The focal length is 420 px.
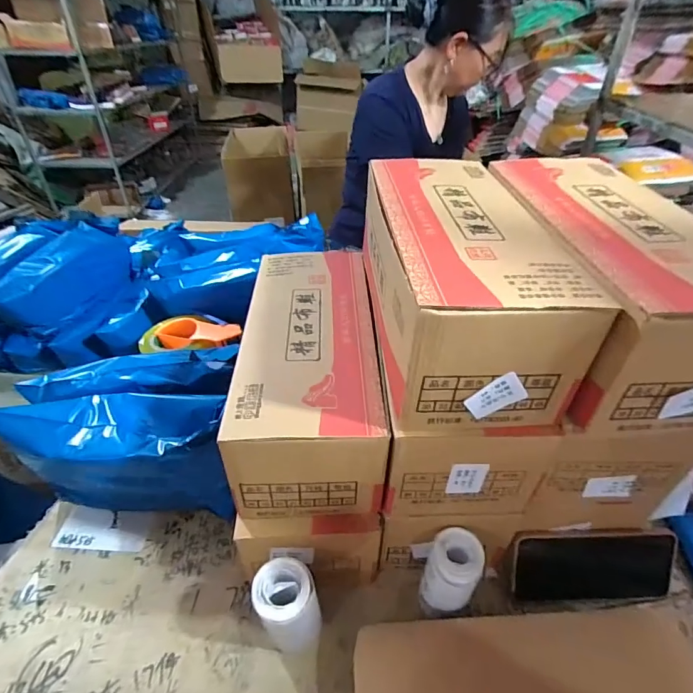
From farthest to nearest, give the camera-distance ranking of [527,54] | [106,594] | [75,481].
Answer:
1. [527,54]
2. [75,481]
3. [106,594]

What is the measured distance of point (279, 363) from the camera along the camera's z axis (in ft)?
1.232

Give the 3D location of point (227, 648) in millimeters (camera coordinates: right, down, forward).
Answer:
(-110, 280, 392)

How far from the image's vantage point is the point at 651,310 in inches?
9.71

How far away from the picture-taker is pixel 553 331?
268mm

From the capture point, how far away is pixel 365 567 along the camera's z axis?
0.412 meters

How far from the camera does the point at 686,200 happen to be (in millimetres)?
1826

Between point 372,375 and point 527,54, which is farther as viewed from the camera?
point 527,54

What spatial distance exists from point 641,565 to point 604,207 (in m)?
0.352

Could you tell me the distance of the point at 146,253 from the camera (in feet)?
2.920

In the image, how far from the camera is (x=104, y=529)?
48.0 cm

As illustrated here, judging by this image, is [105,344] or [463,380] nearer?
[463,380]

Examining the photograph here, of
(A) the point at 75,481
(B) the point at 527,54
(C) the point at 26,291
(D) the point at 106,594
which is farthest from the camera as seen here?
(B) the point at 527,54

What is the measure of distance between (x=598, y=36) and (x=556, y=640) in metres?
2.619

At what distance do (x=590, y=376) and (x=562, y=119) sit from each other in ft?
6.559

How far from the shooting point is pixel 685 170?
1.802 m

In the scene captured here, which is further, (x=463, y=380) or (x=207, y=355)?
(x=207, y=355)

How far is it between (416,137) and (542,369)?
103.8 centimetres

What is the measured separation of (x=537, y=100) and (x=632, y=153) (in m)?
0.491

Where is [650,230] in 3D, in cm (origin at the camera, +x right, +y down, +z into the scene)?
(23.8, -9.1, 33.2)

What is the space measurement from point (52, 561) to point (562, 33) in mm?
2817

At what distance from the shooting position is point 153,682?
374 mm

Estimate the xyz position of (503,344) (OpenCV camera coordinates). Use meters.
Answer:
(0.101, -0.001, 0.273)
